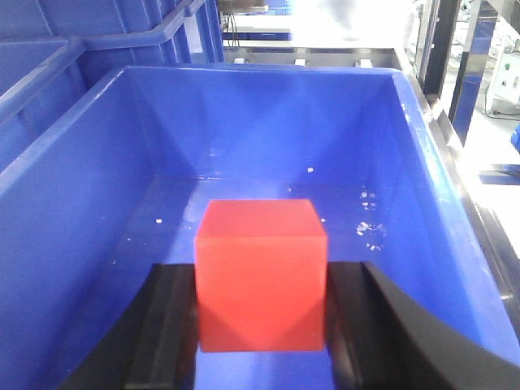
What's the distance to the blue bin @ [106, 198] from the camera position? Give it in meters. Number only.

0.463

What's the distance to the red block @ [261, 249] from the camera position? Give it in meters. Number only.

0.104

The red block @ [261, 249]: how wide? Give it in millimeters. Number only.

34

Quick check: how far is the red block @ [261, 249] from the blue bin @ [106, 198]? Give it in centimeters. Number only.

40.0

